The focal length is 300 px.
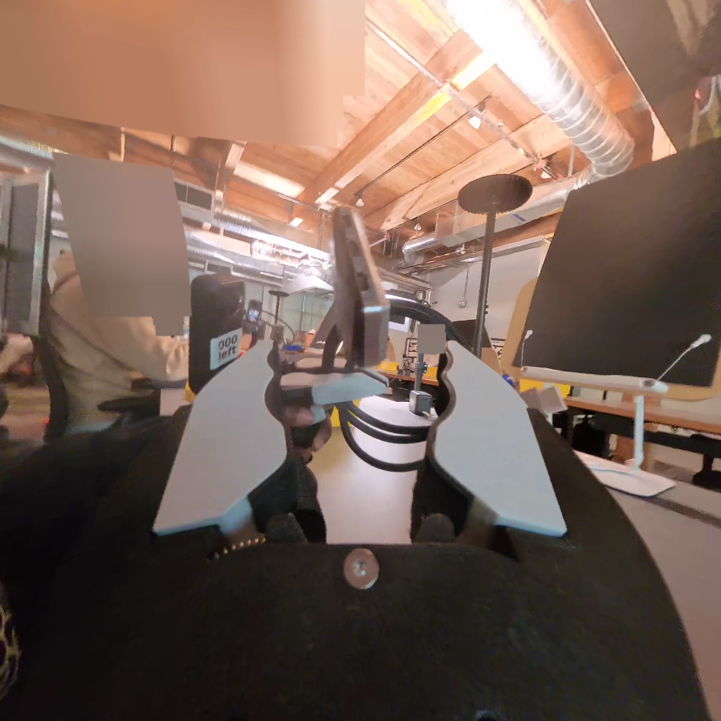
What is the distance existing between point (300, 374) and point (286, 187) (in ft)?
17.998

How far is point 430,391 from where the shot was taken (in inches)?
99.83

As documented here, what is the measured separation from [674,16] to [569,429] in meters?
2.429

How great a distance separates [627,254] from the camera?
0.541m

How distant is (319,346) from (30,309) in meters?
1.113

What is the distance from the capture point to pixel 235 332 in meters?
0.274

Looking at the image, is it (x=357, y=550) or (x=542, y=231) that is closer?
(x=357, y=550)

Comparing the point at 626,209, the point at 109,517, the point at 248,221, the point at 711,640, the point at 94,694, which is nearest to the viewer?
the point at 94,694

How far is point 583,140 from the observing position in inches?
88.58

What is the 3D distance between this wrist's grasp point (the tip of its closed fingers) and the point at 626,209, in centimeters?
71.9

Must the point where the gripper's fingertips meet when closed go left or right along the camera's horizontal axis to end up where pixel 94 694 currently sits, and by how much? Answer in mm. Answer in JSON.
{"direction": "left", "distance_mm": 33}

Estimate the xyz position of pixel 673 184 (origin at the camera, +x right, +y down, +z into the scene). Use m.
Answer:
(0.545, -0.306, 0.526)

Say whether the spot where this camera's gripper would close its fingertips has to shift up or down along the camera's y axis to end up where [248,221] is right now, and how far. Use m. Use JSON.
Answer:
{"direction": "up", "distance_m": 2.063}

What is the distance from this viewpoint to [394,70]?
2711 millimetres

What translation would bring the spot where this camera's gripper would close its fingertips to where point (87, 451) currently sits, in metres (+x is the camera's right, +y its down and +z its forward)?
(-0.220, 0.081, 0.100)

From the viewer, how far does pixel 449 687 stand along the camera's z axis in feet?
0.127

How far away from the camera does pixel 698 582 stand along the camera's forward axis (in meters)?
0.249

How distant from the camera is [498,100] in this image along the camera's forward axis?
291.3 cm

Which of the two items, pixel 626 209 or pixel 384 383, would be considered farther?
pixel 626 209

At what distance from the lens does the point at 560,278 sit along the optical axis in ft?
2.059

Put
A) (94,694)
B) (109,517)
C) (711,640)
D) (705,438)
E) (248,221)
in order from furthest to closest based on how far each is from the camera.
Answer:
1. (248,221)
2. (705,438)
3. (711,640)
4. (109,517)
5. (94,694)

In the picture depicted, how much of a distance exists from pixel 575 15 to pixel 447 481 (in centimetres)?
350.2

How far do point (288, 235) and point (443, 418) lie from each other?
538.7 cm

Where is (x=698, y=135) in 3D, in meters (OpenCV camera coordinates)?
(2.491, -1.659, 2.228)

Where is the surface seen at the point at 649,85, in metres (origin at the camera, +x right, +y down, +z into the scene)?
(1.510, -1.435, 1.578)

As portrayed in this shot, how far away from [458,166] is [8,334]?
449.5 cm

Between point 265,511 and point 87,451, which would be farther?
point 87,451
